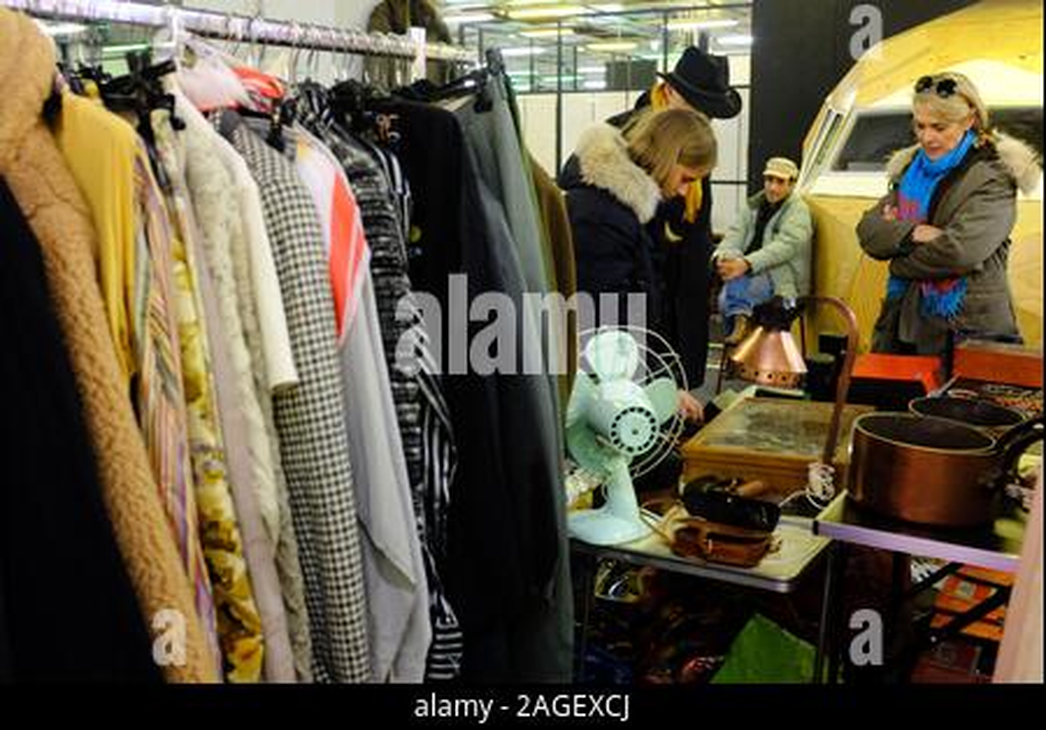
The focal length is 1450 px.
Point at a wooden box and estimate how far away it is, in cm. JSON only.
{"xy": [770, 442], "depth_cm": 321.9}
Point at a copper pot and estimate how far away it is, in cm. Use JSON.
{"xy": [933, 468], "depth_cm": 255.5}
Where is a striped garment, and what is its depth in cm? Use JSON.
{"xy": [417, 382], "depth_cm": 224.5}
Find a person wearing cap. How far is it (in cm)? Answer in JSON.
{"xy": [689, 210], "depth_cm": 405.6}
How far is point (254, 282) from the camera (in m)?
2.069
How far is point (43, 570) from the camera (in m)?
1.819
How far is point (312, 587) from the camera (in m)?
2.124
